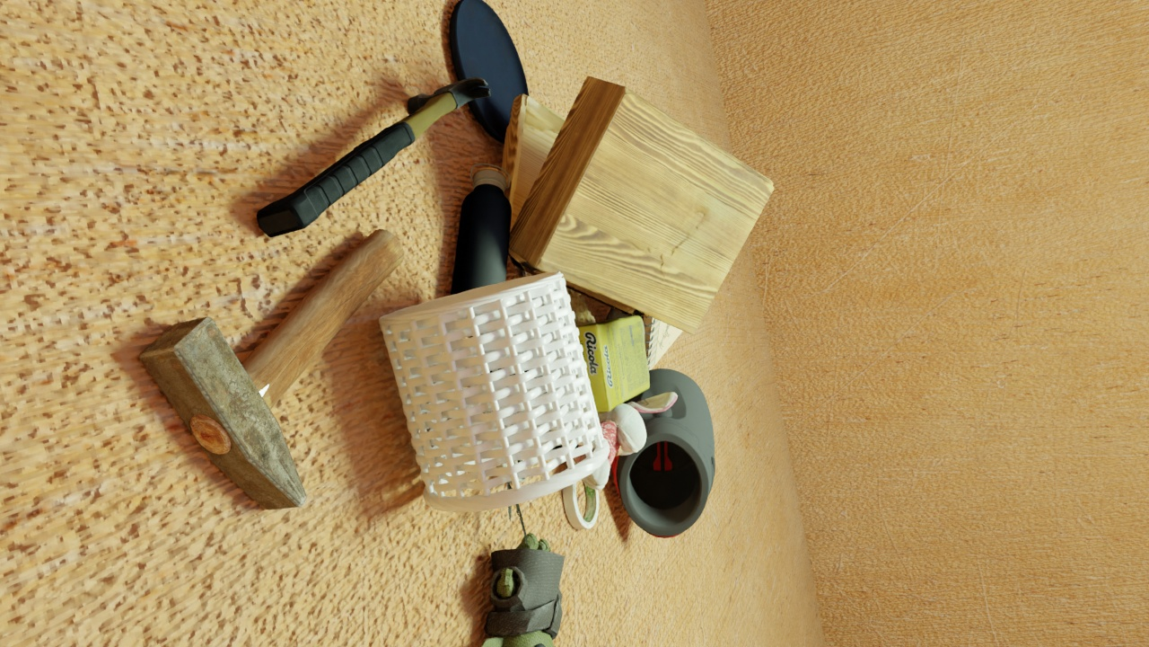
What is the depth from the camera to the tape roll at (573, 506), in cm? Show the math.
Edge pixels: (576, 485), (576, 530)
Actual span parallel to the image plane ≈ 6.4 cm
Span in pixels = 530 - 485 = 45 px
Focal length ≈ 820 px
Depth = focal length · actual span / span in pixels = 820 · 6.4 / 45 = 116.6 cm
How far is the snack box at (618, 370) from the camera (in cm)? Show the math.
Edge pixels: (591, 324), (609, 411)
Actual span parallel to the image plane ≈ 12.8 cm
Span in pixels = √((609 - 591)² + (411 - 324)²) = 89 px
Depth = focal length · actual span / span in pixels = 820 · 12.8 / 89 = 117.9 cm
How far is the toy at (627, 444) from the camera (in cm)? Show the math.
Edge pixels: (675, 393), (584, 484)
Actual span parallel to the image plane ≈ 18.6 cm
Span in pixels = √((675 - 584)² + (484 - 393)²) = 129 px
Depth = focal length · actual span / span in pixels = 820 · 18.6 / 129 = 118.2 cm
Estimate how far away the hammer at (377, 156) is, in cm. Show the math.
Edge pixels: (261, 232), (476, 78)
Actual span parallel to the image plane ≈ 25.2 cm
Span in pixels = √((476 - 261)² + (232 - 78)²) = 264 px
Depth = focal length · actual span / span in pixels = 820 · 25.2 / 264 = 78.3 cm
